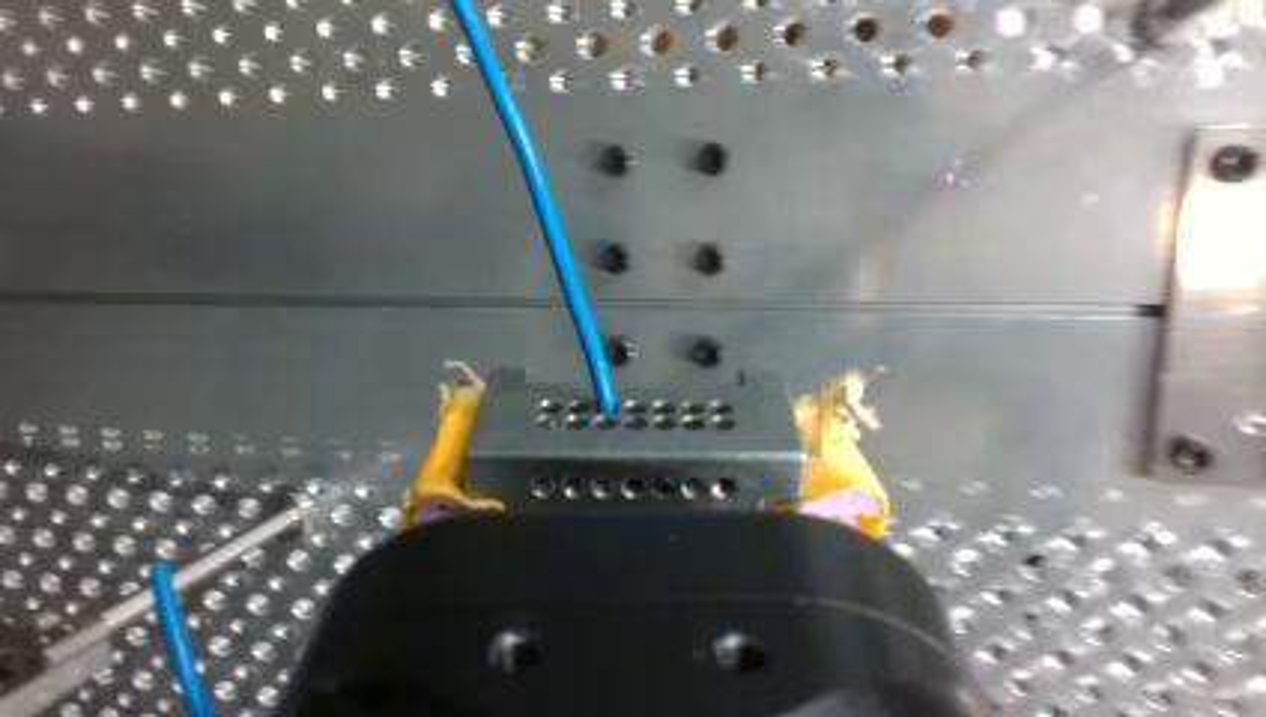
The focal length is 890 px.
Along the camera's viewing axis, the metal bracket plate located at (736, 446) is 115 mm out.
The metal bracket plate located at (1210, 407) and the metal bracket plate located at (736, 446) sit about 203 mm from each other.
